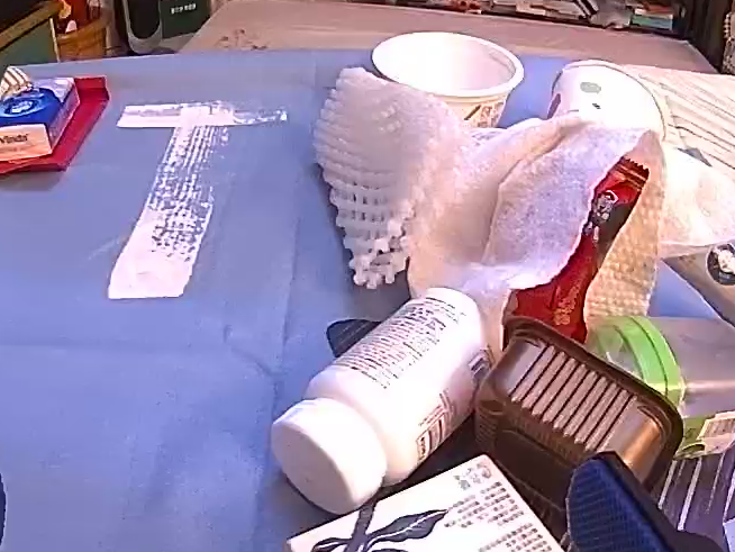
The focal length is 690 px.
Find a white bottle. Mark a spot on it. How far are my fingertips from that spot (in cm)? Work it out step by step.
Where the fingertips would meet: pixel (274, 454), depth ≈ 13.1 cm
White bottle: pixel (397, 394), depth ≈ 22.1 cm
Forward = object depth − fingertip depth = 22.1 − 13.1 = 9.0 cm
Right of the fingertips ≈ 4.0 cm
Down from the fingertips ≈ 0.4 cm
Total distance = √(forward² + right² + down²) = √(9.0² + 4.0² + 0.4²) = 9.9 cm
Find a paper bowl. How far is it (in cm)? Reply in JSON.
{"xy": [472, 73], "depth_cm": 43.2}
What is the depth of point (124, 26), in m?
2.429
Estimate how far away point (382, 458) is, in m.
0.219
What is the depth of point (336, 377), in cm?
22.8
